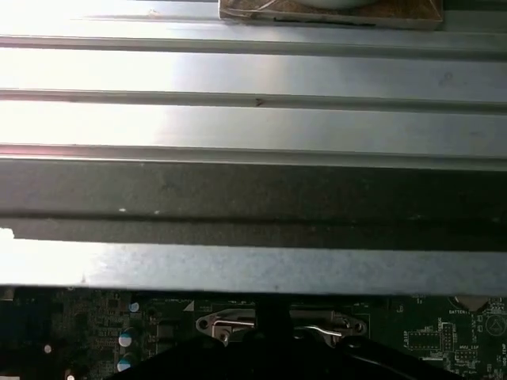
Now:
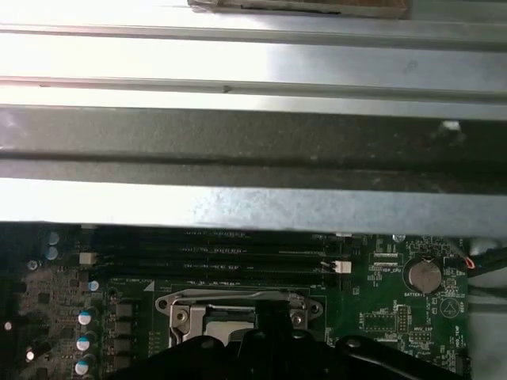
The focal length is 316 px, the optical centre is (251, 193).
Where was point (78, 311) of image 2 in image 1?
[117, 332]
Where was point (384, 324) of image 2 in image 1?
[429, 343]
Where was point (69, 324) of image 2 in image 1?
[107, 345]
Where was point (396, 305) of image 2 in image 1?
[441, 322]
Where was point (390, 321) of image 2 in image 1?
[435, 339]
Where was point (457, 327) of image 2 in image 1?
[504, 345]
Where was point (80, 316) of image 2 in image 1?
[120, 338]
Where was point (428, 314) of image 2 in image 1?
[473, 332]
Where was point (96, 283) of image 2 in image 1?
[136, 304]
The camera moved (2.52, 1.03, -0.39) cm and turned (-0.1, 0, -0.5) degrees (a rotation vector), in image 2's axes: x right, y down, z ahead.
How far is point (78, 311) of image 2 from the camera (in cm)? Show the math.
Match in image 1: (117, 332)
Lens distortion: small
Without the rotation = (117, 332) rotated by (0.1, 0, 0.5) degrees = (116, 330)
Disparity in x = 116 - 78 = 38 px
Pixels from centre = 116 - 251 = -135 px
Depth = (focal length * move right - pixels from centre * move ahead) / disparity = (316 * 2.52 - (-135) * (-0.39)) / 38 = (796.32 - 52.65) / 38 = 743.67 / 38 = 19.6 cm
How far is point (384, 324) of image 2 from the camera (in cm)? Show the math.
Match in image 1: (429, 343)
Lens distortion: small
Without the rotation = (429, 343) rotated by (0.1, 0, 0.5) degrees = (428, 344)
Disparity in x = 428 - 384 = 44 px
Pixels from centre = 428 - 251 = 177 px
Depth = (focal length * move right - pixels from centre * move ahead) / disparity = (316 * 2.52 - 177 * (-0.39)) / 44 = (796.32 - (-69.03)) / 44 = 865.35 / 44 = 19.7 cm
